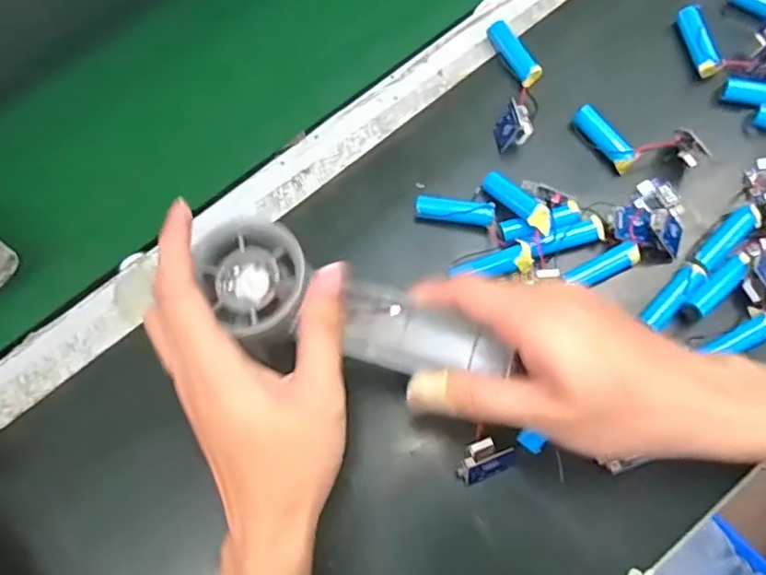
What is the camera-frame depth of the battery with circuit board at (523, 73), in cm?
41.6
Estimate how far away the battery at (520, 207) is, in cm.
38.3
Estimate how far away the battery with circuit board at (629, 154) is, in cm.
39.9
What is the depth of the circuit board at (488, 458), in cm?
34.4
